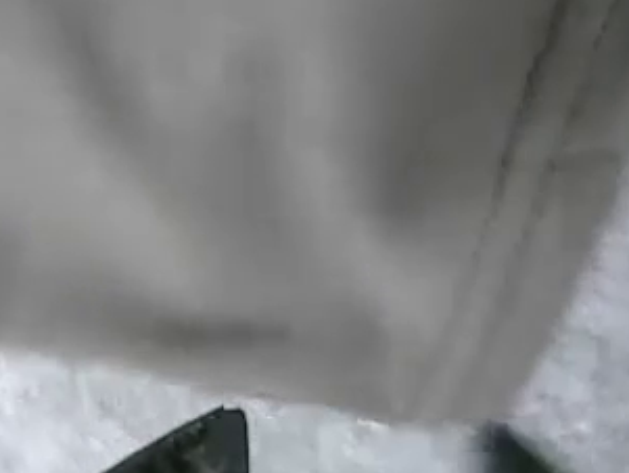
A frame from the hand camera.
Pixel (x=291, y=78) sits 14.8 centimeters from the camera.
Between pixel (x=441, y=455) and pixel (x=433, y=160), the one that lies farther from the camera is pixel (x=441, y=455).
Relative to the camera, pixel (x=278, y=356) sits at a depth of 16.8 centimeters.
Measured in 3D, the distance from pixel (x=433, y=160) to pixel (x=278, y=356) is 4.5 centimeters.
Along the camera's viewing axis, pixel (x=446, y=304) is 16.1 centimeters out.
